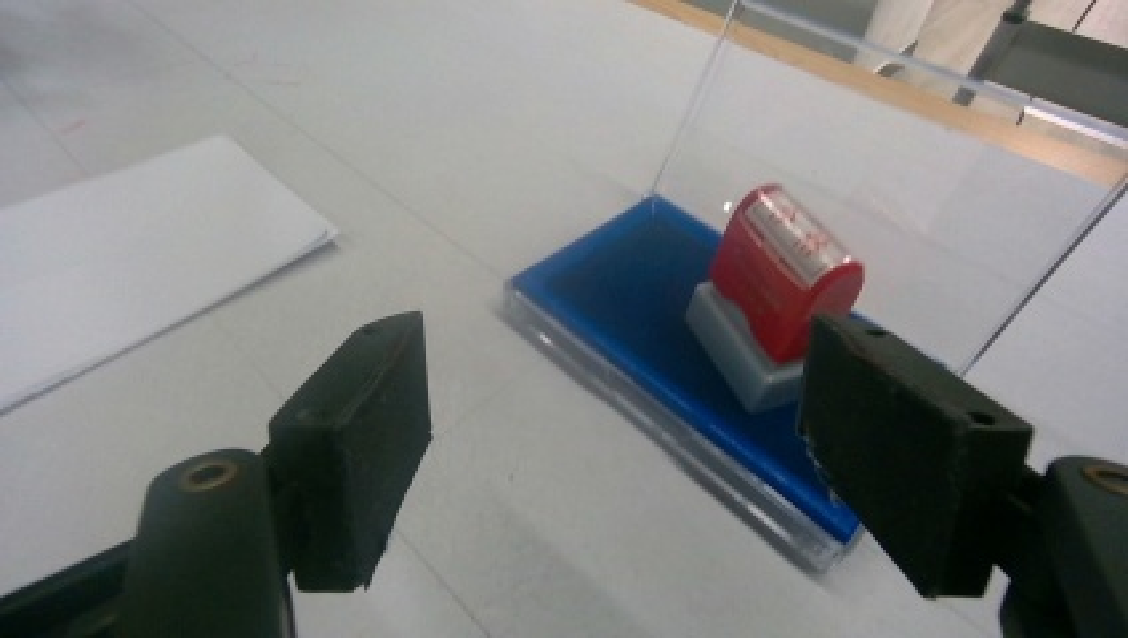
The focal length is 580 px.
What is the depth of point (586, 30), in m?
0.42
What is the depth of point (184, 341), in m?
0.20
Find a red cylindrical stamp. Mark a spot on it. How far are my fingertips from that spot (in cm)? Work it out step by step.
Where the fingertips would meet: at (608, 362), depth ≈ 11.2 cm
Red cylindrical stamp: at (786, 272), depth ≈ 15.4 cm
Forward = object depth − fingertip depth = 15.4 − 11.2 = 4.2 cm
Right of the fingertips ≈ 5.1 cm
Down from the fingertips ≈ -2.1 cm
Distance = √(forward² + right² + down²) = √(4.2² + 5.1² + (-2.1)²) = 6.9 cm
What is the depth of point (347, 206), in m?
0.26
